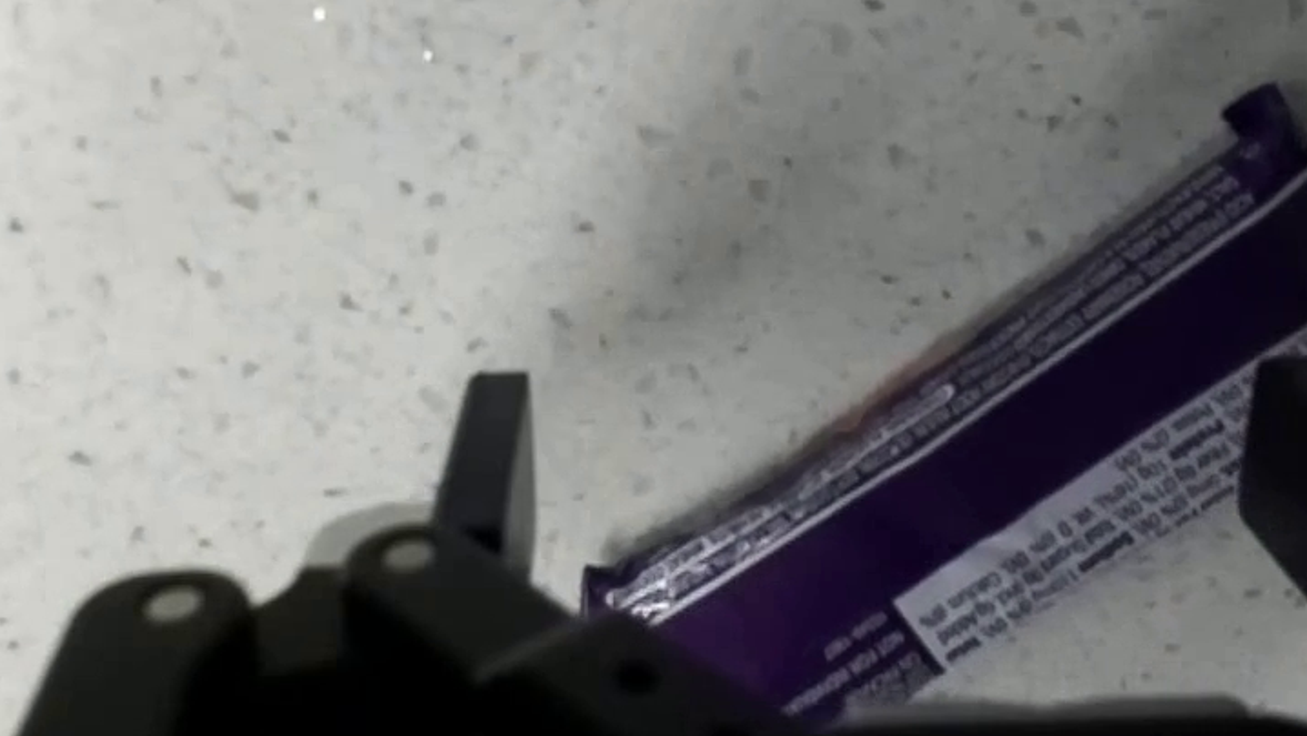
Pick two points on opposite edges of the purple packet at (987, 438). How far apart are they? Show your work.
True size ≈ 3.7 cm
Endpoints: (934, 352), (1075, 580)
Size in the image = √((1075 − 934)² + (580 − 352)²) = 268 px
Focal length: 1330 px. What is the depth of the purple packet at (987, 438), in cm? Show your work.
Depth = focal length × true size / size in the image = 1330 × 3.7 / 268 = 18.4 cm
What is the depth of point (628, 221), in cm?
18.6
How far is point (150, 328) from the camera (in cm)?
18.7
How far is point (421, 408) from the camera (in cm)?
19.4
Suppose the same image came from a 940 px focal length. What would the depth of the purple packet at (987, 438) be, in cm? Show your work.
Depth = focal length × true size / size in the image = 940 × 3.7 / 268 = 13.0 cm
